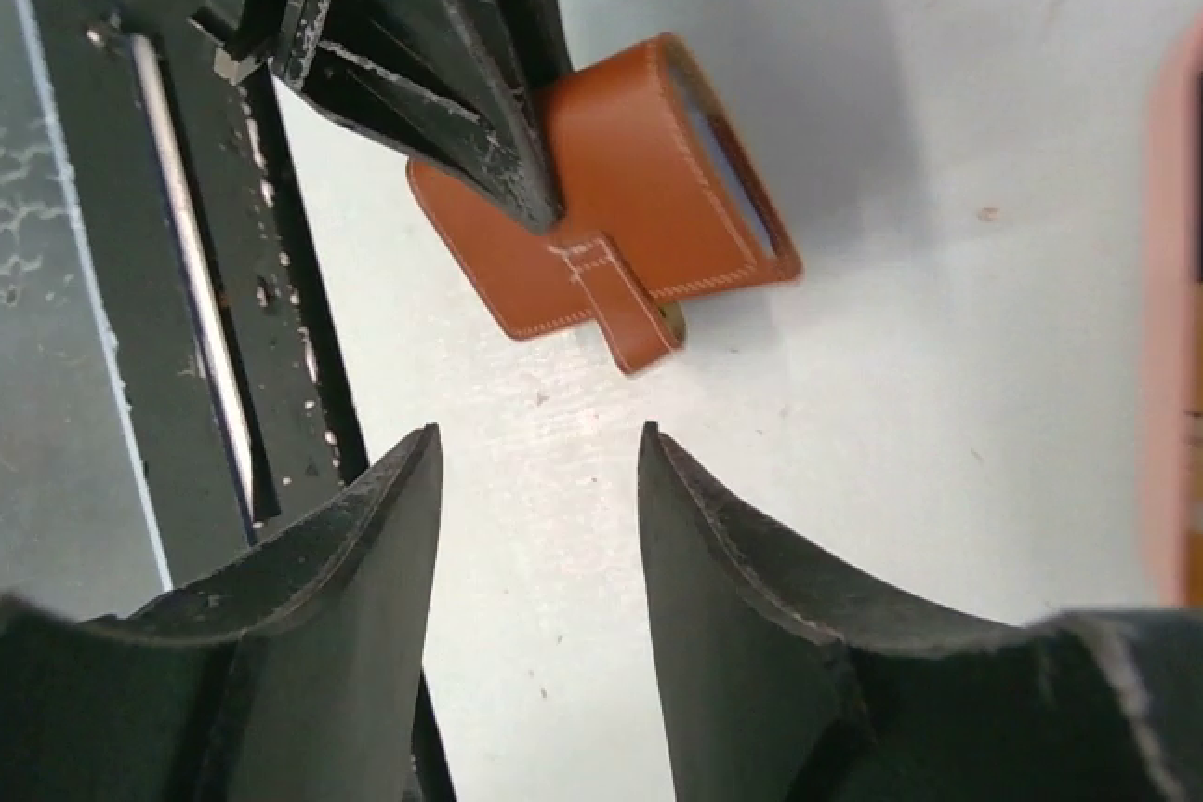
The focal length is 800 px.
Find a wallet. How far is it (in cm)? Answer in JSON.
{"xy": [668, 235], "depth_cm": 21.8}
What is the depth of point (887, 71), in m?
0.25
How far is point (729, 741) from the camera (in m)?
0.08
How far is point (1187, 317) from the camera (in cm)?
19.0
